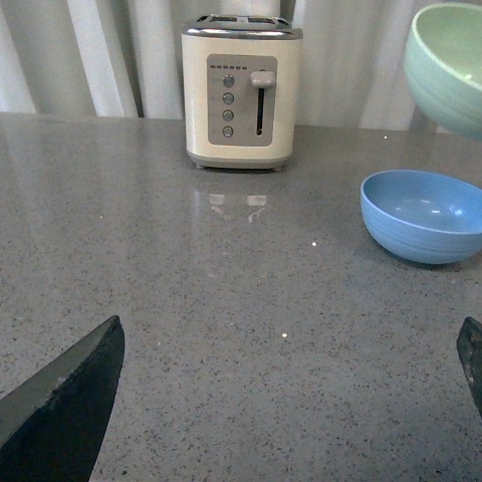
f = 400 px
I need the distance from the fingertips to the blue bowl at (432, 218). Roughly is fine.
41 centimetres.
